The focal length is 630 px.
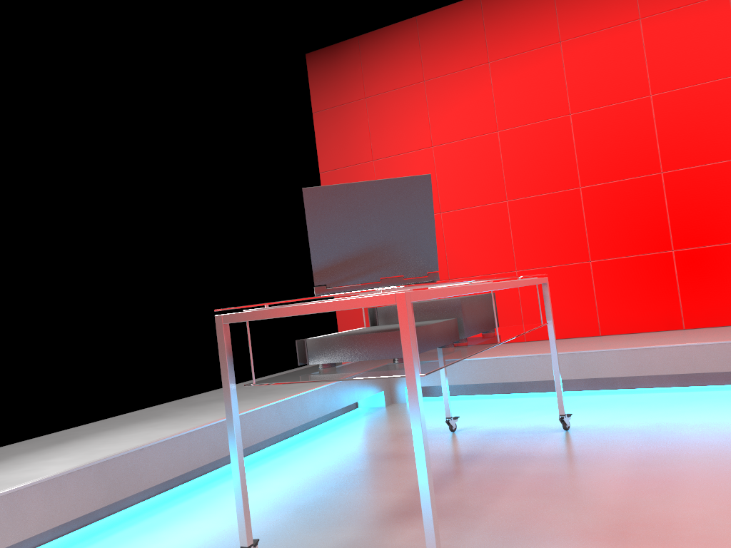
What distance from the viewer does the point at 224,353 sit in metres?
1.65

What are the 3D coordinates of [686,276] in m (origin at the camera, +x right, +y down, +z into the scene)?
(2.00, 0.02, 3.95)

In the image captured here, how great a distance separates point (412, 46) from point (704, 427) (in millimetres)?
3388

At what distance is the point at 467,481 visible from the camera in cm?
220

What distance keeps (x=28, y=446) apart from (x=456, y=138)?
3.36 m

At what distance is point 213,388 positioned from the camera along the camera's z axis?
3.75 m

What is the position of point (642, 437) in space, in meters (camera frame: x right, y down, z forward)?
(1.09, 0.65, 2.50)

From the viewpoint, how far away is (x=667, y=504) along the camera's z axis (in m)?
1.77

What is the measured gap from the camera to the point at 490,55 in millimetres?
4504

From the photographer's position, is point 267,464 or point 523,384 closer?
point 267,464

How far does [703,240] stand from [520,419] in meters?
1.81

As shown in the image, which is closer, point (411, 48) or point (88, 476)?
point (88, 476)

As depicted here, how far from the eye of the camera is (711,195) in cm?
389

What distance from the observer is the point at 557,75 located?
429 cm

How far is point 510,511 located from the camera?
6.12ft

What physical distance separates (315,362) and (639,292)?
9.57 feet

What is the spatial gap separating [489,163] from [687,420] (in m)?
2.37

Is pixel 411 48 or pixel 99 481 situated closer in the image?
pixel 99 481

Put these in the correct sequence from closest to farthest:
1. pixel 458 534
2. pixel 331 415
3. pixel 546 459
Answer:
pixel 458 534 < pixel 546 459 < pixel 331 415

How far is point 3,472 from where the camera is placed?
207cm

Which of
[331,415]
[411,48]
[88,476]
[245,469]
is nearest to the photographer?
[88,476]

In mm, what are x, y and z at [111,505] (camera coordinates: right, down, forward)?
(-934, 852, 2329)

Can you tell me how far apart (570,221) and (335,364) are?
285 cm
